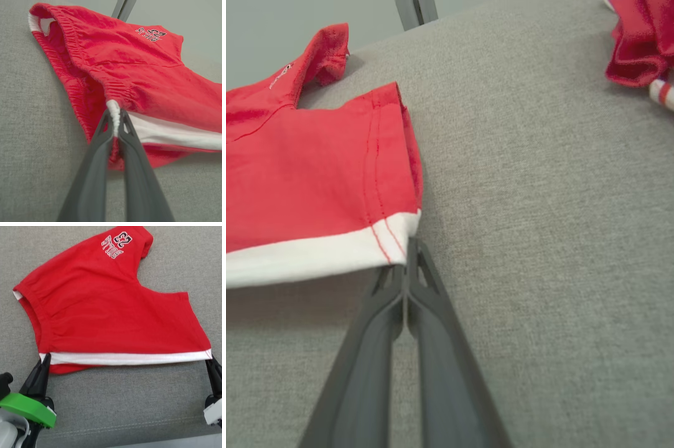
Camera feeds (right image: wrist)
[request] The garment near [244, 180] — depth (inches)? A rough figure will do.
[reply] 7 in
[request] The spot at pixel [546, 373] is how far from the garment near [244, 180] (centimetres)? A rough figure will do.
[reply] 20 cm
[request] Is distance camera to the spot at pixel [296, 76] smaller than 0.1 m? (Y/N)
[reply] N
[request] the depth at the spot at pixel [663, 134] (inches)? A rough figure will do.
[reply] 6 in
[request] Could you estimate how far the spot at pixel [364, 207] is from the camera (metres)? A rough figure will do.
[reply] 0.13 m
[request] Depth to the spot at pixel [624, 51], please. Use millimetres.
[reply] 165 mm
